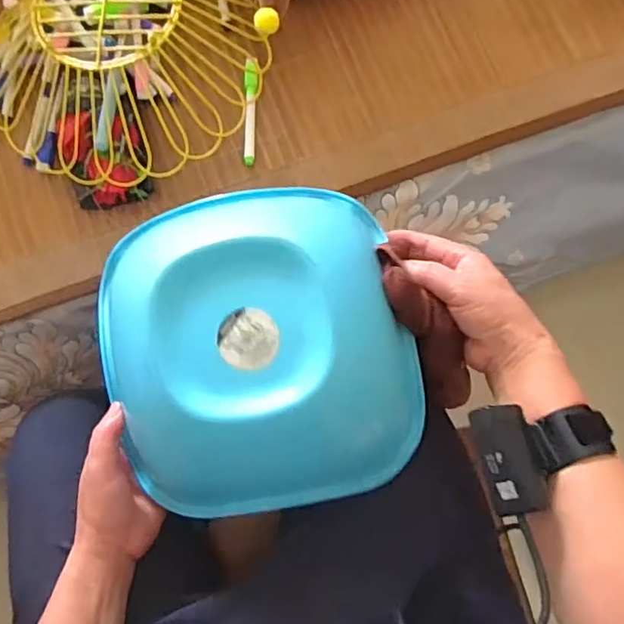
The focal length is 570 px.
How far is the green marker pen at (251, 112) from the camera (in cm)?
56.1
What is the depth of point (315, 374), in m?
0.377
